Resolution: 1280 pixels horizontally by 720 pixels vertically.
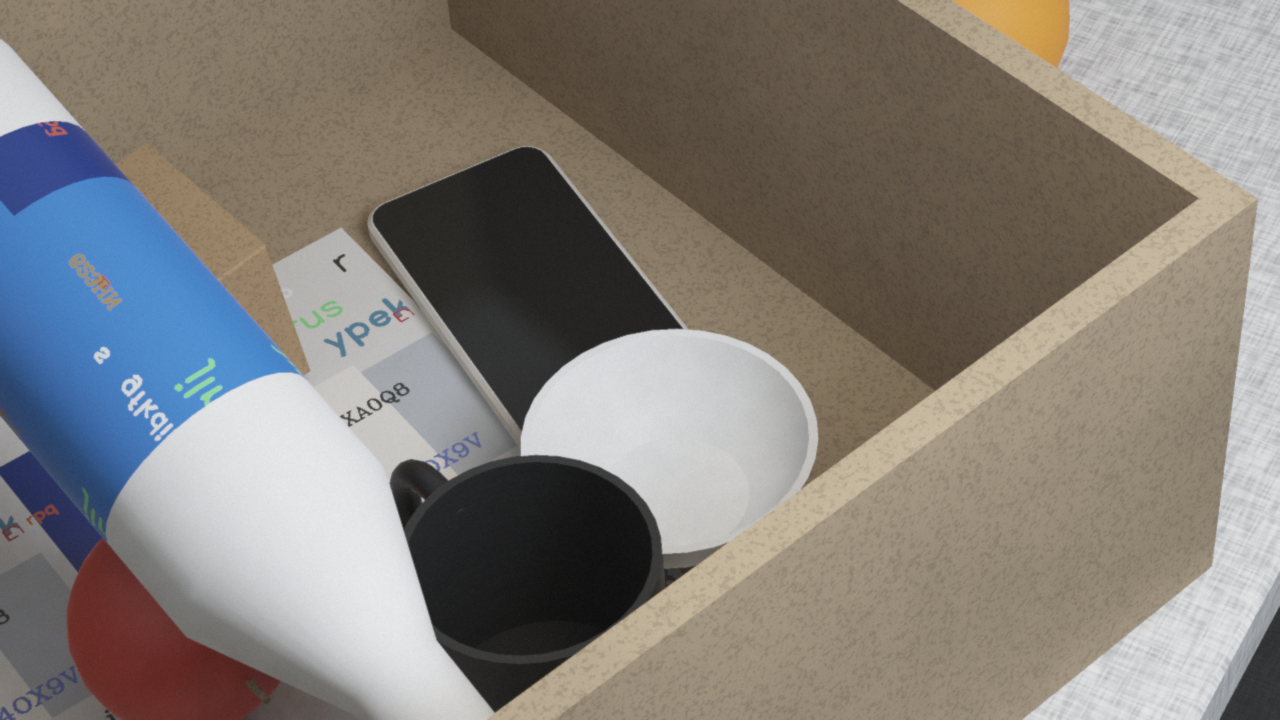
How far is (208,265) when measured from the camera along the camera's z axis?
1022 millimetres

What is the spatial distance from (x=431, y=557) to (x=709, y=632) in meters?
0.165

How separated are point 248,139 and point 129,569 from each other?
0.272 meters

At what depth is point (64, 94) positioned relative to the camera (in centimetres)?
108.1

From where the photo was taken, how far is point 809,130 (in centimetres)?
103.0

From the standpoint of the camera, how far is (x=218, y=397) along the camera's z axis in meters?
0.869

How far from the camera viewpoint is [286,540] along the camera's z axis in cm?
85.6

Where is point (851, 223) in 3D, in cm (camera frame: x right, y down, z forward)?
(7.3, -4.7, 104.1)

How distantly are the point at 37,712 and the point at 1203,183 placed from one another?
16.15 inches

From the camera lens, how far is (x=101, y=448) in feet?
2.860

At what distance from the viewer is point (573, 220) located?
1.114 m

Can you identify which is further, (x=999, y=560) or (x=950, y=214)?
(x=950, y=214)

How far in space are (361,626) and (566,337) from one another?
23.7 cm

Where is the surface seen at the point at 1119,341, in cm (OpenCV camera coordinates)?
(13.7, -0.5, 86.6)

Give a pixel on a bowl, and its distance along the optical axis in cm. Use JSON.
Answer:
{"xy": [683, 431], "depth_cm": 103.9}

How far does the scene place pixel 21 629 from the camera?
101.0 cm

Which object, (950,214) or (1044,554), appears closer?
(1044,554)

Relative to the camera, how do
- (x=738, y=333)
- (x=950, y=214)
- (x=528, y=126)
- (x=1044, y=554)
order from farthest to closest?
(x=528, y=126) > (x=738, y=333) > (x=950, y=214) > (x=1044, y=554)

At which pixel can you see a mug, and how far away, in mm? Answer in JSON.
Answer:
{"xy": [525, 562], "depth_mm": 971}
